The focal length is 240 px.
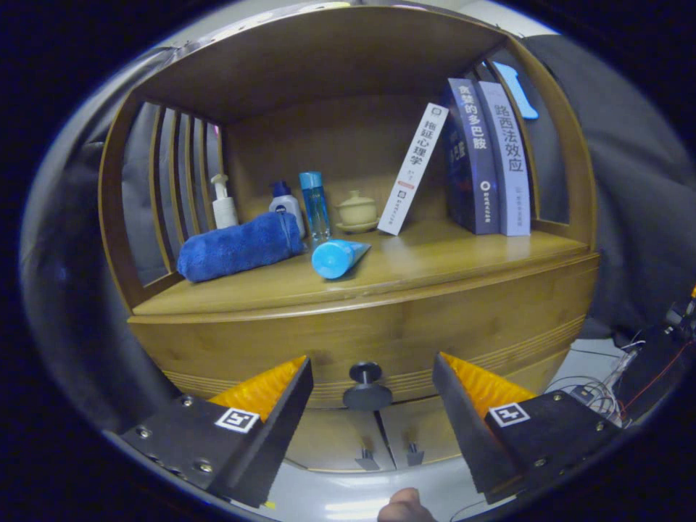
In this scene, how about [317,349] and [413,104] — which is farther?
[413,104]

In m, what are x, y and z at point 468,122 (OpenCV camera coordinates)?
(0.148, -0.209, 0.226)

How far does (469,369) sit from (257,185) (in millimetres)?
535

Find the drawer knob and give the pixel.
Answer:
[365,385]

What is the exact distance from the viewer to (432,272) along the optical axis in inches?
7.06

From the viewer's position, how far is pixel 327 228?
17.47 inches

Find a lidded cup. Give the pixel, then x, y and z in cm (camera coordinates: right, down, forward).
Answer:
(357, 211), at (1.4, -9.7, 39.6)

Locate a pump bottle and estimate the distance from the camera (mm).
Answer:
[222, 204], 406 mm

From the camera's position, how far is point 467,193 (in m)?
0.290

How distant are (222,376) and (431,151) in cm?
40.9

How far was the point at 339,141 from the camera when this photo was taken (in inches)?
18.02

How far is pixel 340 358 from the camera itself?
0.174 meters

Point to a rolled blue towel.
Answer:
(238,246)

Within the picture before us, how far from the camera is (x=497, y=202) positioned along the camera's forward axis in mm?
249

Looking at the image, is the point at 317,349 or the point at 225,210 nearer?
the point at 317,349

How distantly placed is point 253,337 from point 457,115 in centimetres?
37.4

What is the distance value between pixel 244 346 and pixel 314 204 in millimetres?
319

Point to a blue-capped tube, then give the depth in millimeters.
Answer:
(338, 257), 185 millimeters

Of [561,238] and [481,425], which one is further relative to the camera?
[561,238]

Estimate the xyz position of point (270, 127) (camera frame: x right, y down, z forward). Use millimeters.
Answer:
(-189, -354, 445)

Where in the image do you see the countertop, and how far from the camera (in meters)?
[425, 264], 0.201 meters

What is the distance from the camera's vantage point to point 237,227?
0.934ft

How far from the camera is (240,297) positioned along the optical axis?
191mm
